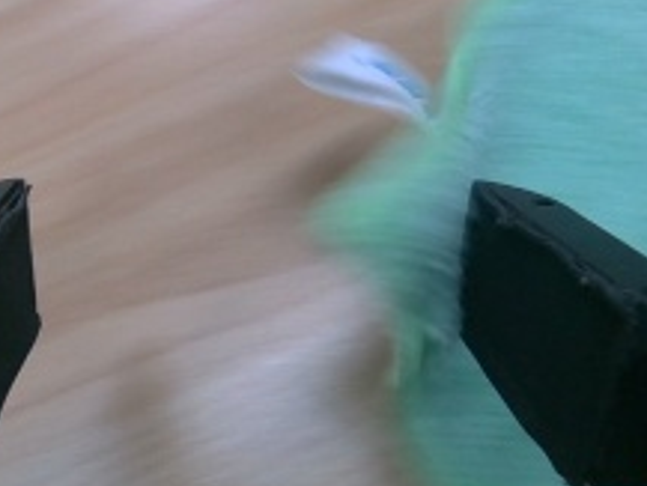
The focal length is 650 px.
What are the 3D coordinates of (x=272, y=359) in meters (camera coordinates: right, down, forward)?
(-0.010, 0.023, 0.127)

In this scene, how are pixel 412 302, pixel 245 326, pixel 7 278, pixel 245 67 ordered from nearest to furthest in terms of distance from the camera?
pixel 7 278
pixel 412 302
pixel 245 326
pixel 245 67

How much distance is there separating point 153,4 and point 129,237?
0.071m

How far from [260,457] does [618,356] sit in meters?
0.066

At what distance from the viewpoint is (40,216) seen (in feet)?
0.461

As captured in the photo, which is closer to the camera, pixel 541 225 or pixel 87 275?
pixel 541 225

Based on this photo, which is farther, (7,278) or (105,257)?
(105,257)

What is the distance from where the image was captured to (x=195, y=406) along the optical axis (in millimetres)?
123

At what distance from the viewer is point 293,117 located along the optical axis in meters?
0.152

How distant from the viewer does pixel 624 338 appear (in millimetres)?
75

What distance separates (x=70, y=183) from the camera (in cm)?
14.4

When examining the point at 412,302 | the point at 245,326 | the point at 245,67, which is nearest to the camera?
the point at 412,302

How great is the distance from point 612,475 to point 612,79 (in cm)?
10.4

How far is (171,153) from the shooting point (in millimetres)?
148

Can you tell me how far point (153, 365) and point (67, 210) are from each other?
4.3 cm

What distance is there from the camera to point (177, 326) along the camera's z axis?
0.129m

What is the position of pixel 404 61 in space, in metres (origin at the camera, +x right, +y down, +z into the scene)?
(0.018, -0.043, 0.159)

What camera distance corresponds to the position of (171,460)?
118 millimetres

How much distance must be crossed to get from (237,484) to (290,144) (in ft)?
0.243

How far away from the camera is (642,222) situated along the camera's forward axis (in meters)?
0.140

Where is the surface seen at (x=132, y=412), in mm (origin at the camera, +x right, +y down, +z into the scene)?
(-37, 33, 122)

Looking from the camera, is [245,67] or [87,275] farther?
[245,67]

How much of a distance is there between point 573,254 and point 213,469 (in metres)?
0.072
